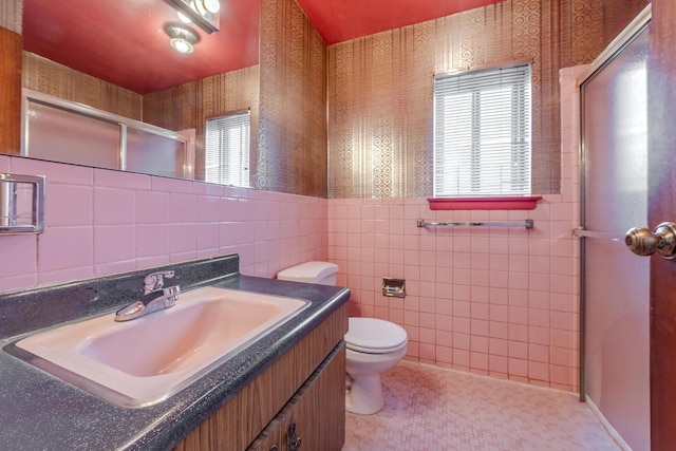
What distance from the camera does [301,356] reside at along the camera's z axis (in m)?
0.72

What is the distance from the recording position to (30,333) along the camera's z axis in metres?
0.62

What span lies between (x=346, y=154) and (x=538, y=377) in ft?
6.23

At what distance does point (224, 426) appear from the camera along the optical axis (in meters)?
0.47

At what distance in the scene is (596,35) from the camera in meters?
1.57

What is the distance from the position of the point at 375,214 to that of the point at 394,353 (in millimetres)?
957

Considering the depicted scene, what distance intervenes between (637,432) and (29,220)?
2.19 metres

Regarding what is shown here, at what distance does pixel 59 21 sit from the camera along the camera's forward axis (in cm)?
74

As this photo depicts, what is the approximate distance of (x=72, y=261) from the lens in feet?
2.40

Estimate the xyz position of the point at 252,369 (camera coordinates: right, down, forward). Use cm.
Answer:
(-16, 27, 52)

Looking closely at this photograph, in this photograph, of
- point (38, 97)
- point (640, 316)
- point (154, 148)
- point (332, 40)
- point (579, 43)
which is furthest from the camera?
point (332, 40)

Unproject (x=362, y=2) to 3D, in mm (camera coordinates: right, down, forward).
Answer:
(155, -1394, 1746)

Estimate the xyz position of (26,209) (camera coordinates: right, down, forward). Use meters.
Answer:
(-0.72, -0.04, 0.65)

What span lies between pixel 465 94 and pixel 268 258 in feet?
5.30

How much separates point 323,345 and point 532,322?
150 cm

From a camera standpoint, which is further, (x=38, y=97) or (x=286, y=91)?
(x=286, y=91)

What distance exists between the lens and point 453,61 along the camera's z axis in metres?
1.83

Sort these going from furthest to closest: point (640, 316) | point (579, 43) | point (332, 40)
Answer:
point (332, 40) > point (579, 43) > point (640, 316)

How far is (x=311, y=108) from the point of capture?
1.97m

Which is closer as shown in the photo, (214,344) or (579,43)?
(214,344)

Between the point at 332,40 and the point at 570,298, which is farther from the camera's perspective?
the point at 332,40

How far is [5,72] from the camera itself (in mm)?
643

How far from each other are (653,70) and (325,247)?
180 centimetres
